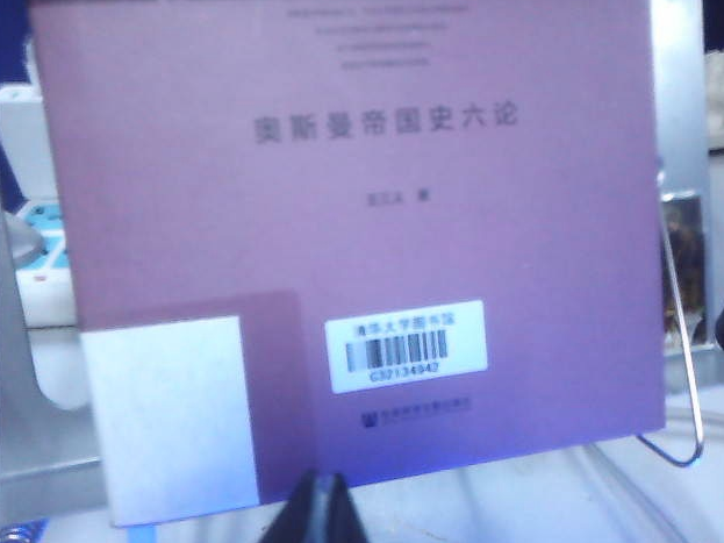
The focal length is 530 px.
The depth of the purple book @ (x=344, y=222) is 12.7 centimeters.
